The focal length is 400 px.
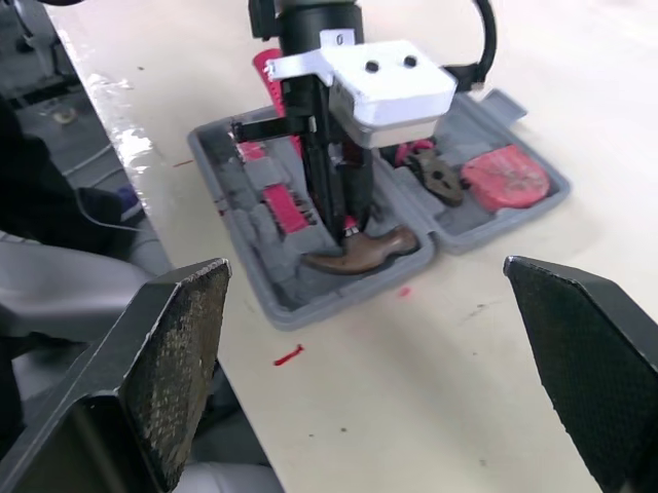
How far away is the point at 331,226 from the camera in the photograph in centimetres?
26.1

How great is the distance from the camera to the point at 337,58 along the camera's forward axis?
0.178 m

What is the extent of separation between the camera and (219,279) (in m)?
0.097

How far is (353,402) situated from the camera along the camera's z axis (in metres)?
0.229

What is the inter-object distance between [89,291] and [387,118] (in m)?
0.367

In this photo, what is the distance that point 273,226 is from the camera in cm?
28.6

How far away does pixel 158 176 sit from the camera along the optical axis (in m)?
0.335

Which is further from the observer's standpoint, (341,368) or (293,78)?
(341,368)

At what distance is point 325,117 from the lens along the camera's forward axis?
20.9 centimetres

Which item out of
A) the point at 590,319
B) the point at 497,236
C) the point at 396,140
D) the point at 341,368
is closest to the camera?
the point at 590,319

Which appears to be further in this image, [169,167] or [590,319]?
[169,167]

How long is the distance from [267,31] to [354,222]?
0.405 feet

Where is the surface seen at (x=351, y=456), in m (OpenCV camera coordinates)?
(0.012, 0.112, 0.213)

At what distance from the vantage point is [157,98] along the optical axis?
1.328ft

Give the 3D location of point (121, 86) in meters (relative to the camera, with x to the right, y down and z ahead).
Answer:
(-0.216, -0.167, 0.418)

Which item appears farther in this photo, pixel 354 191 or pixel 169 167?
pixel 169 167

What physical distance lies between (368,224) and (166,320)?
22.7cm

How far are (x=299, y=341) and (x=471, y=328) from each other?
0.108m

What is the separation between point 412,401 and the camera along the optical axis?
229 millimetres

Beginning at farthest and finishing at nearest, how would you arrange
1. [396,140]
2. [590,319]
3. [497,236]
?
[497,236], [396,140], [590,319]

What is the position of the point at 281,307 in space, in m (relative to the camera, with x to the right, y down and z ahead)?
(-0.029, 0.037, 0.247)

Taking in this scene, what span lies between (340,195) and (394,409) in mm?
130

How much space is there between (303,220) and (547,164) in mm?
198
